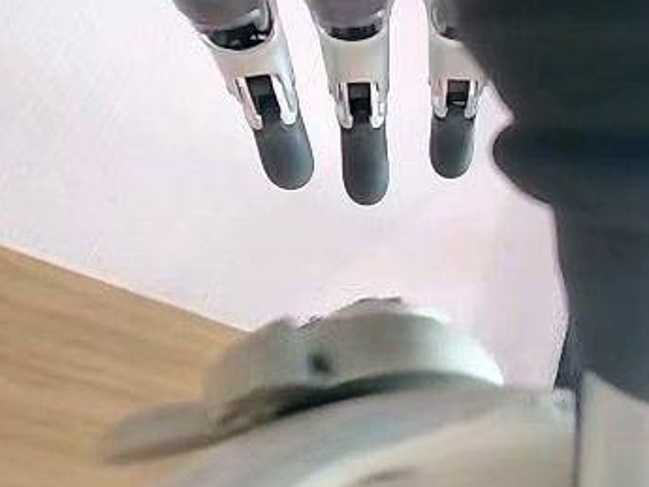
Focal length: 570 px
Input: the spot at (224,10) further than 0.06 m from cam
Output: yes
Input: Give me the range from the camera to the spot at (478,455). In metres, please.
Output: 0.094 m
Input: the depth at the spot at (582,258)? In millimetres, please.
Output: 58 mm
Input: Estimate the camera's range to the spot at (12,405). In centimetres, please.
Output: 8.2 cm
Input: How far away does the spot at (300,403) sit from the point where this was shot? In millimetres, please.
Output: 105 mm
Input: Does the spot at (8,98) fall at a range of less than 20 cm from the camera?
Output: yes
